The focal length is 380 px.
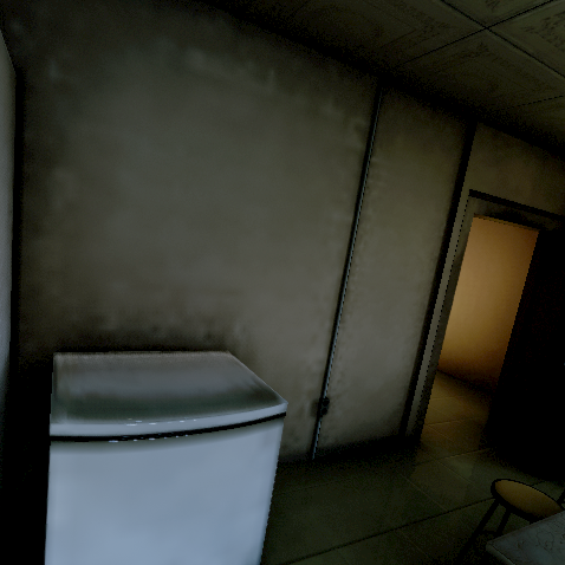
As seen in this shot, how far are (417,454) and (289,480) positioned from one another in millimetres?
1339

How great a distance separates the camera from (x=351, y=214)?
2.74m

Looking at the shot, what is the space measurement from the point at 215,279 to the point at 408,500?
81.1 inches

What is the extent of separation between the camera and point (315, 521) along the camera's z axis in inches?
89.4

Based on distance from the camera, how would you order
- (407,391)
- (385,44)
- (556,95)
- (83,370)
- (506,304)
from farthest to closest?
(506,304) → (407,391) → (556,95) → (385,44) → (83,370)

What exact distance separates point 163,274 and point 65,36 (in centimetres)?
119

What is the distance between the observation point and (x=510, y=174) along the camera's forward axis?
3488mm

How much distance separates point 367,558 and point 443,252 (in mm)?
2336

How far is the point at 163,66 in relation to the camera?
197 centimetres

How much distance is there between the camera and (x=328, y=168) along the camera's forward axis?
258cm

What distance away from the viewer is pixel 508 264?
5379mm

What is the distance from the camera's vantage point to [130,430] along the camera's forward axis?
1.28 m

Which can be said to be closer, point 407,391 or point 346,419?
point 346,419

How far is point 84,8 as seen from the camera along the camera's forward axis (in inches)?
69.1

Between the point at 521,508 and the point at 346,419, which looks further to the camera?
the point at 346,419

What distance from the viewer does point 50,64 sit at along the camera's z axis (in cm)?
172

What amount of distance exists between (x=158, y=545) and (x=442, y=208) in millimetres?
2999

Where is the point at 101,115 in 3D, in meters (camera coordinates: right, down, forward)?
(-0.90, -0.82, 1.85)

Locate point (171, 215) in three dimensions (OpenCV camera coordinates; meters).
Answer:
(-0.63, -0.37, 2.10)

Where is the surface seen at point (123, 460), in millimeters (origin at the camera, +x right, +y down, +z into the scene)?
(-576, 645, 1285)

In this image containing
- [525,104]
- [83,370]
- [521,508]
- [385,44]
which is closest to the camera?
[83,370]

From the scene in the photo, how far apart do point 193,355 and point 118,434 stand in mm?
838

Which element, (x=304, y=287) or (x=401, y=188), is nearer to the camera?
(x=304, y=287)
